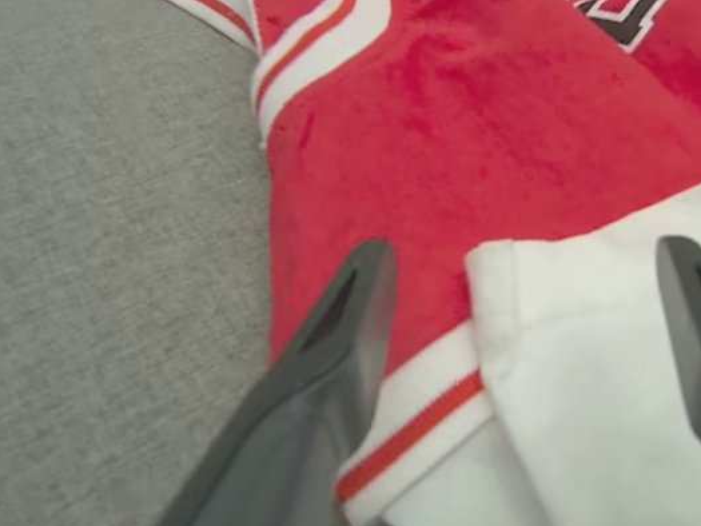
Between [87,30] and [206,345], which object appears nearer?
[206,345]

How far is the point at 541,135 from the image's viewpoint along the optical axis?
16.5 cm

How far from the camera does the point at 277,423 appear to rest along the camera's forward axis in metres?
0.078

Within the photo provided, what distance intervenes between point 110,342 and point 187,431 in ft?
0.089

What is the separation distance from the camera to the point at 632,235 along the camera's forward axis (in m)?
0.149

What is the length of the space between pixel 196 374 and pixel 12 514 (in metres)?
0.034

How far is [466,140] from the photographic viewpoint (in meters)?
0.169

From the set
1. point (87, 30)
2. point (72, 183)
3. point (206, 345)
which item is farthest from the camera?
point (87, 30)

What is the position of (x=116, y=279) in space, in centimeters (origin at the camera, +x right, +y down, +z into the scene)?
(-4.7, 0.3, 15.6)

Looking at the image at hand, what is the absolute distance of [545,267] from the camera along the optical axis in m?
0.142

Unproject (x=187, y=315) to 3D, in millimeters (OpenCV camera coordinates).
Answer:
(-31, 10, 149)

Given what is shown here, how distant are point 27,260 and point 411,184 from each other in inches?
3.25

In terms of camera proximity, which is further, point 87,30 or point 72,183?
point 87,30

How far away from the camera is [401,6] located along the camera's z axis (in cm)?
20.0

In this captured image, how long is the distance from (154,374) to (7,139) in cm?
8.8

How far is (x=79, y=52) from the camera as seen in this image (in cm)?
22.0

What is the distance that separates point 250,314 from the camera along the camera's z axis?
0.486 ft

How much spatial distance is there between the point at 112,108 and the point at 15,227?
1.78 inches

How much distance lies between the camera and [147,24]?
228 mm

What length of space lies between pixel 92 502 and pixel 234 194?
74mm

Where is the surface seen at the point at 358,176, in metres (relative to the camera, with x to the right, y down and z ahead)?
(0.002, -0.021, 0.162)

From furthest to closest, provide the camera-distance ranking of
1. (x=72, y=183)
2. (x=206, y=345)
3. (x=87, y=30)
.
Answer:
(x=87, y=30)
(x=72, y=183)
(x=206, y=345)
